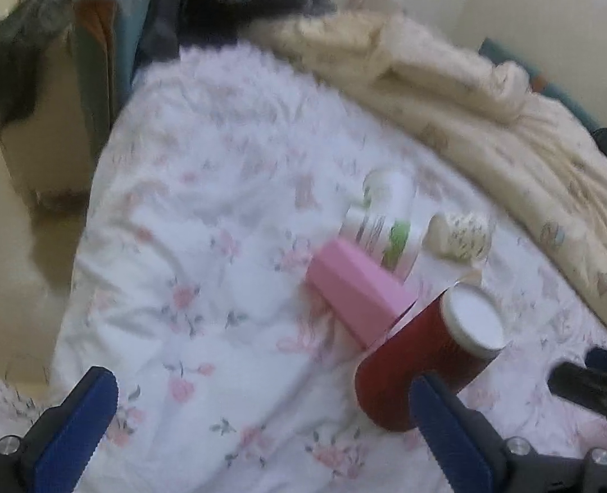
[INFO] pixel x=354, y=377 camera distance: 0.288m.
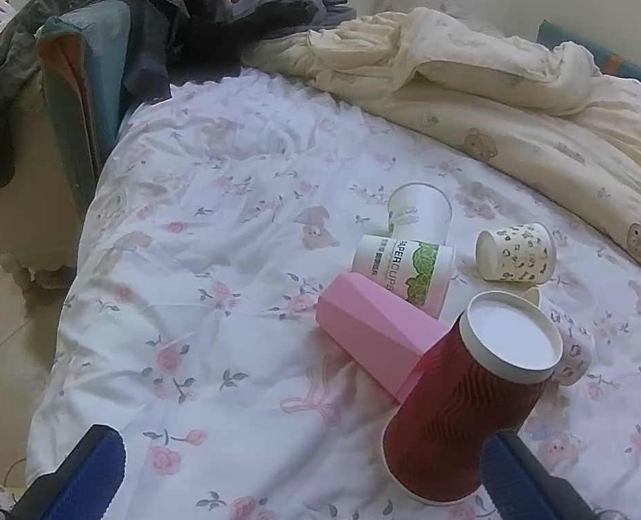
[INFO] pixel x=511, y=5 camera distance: 1.567m.
